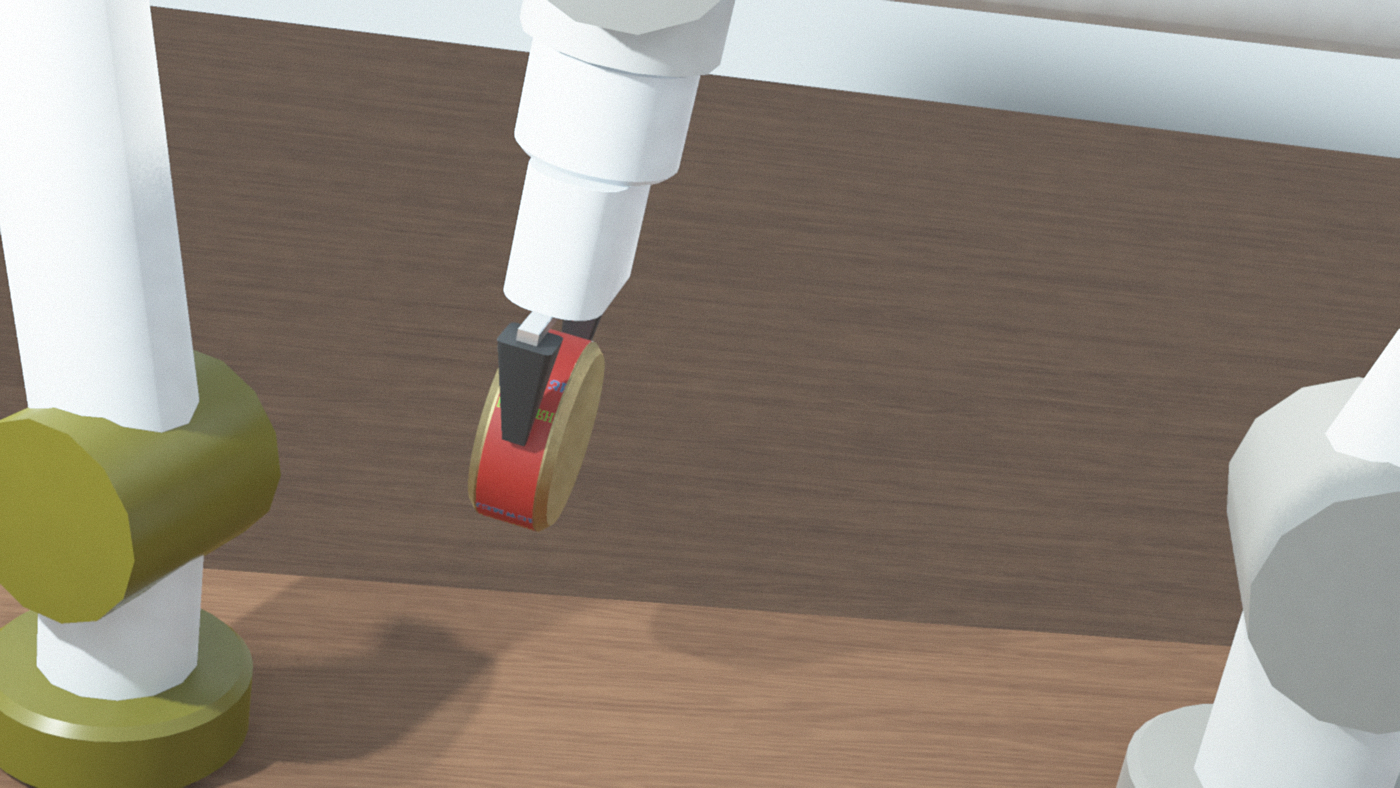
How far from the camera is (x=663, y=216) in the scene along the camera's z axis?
13.626 feet

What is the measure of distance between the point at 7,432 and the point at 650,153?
26.4cm

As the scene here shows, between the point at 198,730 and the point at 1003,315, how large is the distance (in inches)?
128.40

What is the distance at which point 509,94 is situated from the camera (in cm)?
478.5

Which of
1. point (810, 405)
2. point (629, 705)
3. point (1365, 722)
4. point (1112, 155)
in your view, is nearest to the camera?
point (1365, 722)

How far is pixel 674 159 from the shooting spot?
30.94 inches

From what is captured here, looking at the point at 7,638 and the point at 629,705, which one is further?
the point at 629,705

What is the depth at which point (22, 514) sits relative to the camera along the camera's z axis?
745 mm

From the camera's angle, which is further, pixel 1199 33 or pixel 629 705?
pixel 629 705

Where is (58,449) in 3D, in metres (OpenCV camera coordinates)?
(-0.235, 0.020, 0.726)

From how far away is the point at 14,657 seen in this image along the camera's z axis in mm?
800

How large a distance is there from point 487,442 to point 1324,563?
33.3 centimetres

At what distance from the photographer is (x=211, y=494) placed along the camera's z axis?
2.508ft

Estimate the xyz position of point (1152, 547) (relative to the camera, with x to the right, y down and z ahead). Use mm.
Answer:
(708, 240, 3097)

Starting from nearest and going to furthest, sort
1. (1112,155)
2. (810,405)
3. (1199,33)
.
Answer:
(1199,33), (810,405), (1112,155)

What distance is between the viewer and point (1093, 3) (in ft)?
2.348

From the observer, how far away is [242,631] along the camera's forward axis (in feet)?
2.975

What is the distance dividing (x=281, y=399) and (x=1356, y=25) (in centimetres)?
255.3

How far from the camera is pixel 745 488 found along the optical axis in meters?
3.062

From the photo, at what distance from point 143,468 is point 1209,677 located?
0.552 m

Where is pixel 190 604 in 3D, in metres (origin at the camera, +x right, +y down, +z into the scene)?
(-0.204, 0.084, 0.792)

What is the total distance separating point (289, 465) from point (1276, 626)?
7.500 ft
